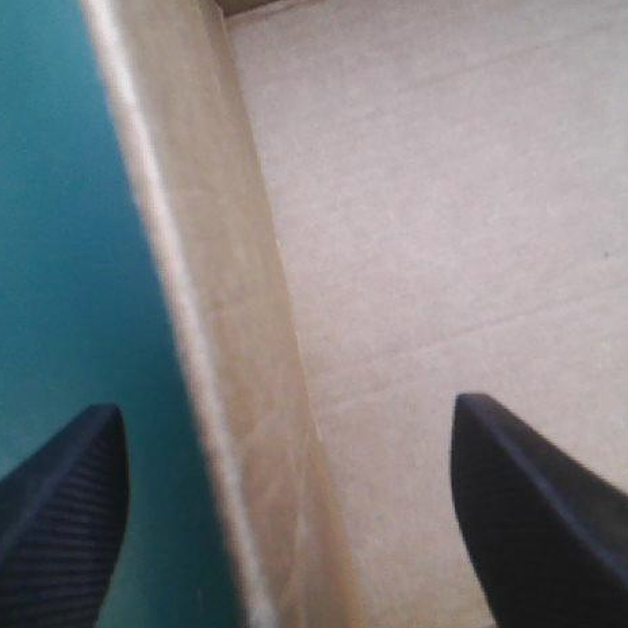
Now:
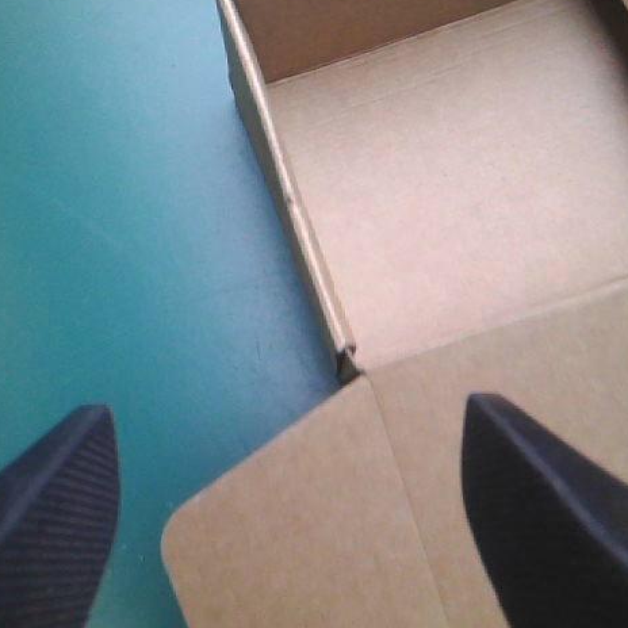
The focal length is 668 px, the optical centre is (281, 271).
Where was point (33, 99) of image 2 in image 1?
out of view
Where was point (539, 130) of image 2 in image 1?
out of view
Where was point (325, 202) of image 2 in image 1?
[348, 295]
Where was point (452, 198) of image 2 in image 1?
[613, 300]
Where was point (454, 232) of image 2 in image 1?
[609, 374]
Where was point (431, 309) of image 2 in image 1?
hidden
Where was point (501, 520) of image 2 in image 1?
on the gripper
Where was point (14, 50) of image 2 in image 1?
out of view
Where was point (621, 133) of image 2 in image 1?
out of view
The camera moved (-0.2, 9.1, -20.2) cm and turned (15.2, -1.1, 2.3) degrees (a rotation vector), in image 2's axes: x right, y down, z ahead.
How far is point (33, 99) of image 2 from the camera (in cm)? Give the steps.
In image 1: out of view, so can't triangulate
Depth by eye: about 40.4 cm
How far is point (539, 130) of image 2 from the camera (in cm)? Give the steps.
In image 1: out of view, so can't triangulate
Depth by eye: about 38.1 cm
